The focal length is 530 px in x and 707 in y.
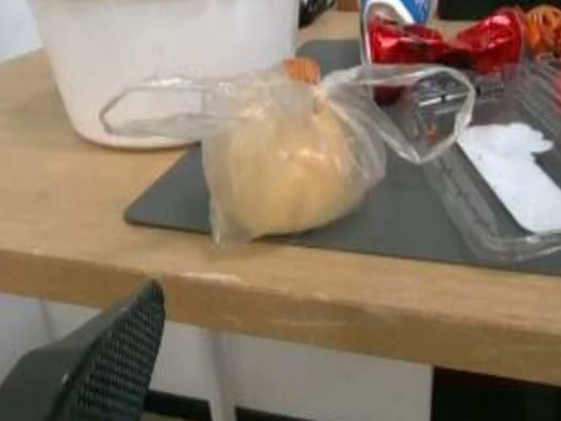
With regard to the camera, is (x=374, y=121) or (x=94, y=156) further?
(x=94, y=156)

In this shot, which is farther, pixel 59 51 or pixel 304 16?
pixel 304 16

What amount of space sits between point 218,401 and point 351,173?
0.97m

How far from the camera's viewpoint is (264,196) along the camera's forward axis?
0.26 m

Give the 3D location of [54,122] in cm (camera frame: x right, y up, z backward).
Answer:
(-19.8, 5.8, -48.8)

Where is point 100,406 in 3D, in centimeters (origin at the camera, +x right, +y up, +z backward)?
(-3.0, -2.5, -9.2)

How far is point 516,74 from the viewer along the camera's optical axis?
393 millimetres

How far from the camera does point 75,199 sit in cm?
35.6

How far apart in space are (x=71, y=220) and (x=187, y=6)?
0.13 meters

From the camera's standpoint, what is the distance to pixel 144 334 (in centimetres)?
10.9

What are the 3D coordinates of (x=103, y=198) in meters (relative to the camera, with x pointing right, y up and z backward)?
(-0.114, 0.006, -0.355)

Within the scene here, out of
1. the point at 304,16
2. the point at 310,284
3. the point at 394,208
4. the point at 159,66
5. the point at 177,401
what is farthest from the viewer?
the point at 177,401

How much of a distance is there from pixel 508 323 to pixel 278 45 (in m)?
0.26

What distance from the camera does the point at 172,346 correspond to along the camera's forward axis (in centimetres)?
130.3

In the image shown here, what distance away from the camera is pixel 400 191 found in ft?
1.03

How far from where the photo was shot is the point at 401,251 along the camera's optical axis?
0.866 feet

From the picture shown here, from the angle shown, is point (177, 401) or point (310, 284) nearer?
point (310, 284)

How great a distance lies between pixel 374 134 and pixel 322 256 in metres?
0.06

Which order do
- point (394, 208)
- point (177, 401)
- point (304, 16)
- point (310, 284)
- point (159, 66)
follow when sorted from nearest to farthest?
point (310, 284)
point (394, 208)
point (159, 66)
point (304, 16)
point (177, 401)

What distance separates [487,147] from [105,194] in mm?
254

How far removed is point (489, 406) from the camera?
1185mm

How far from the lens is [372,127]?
0.990 feet

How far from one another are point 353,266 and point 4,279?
0.664 feet
